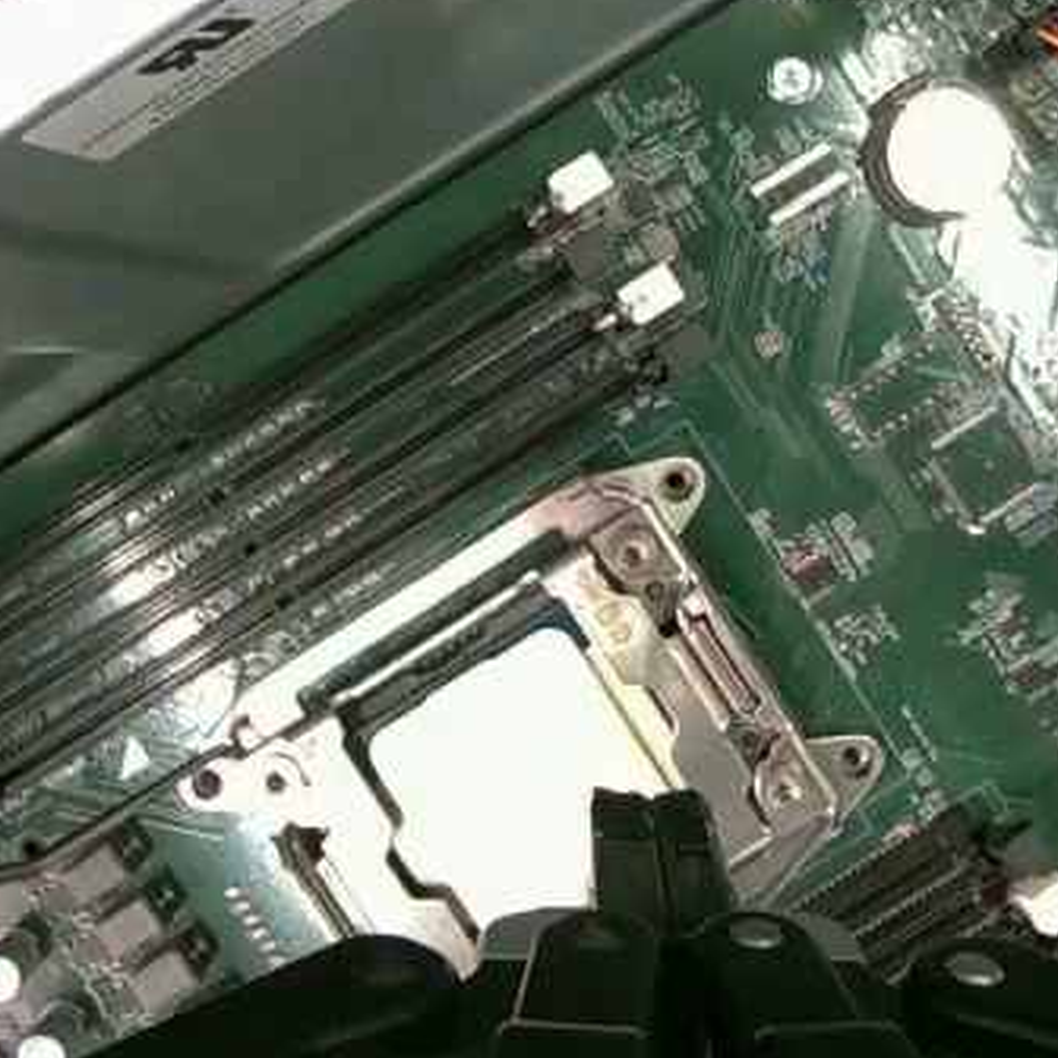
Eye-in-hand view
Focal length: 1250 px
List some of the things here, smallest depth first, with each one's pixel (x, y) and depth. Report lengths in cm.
metal screw: [971, 967], 10.2 cm
metal screw: [756, 933], 11.0 cm
metal screw: [794, 80], 20.8 cm

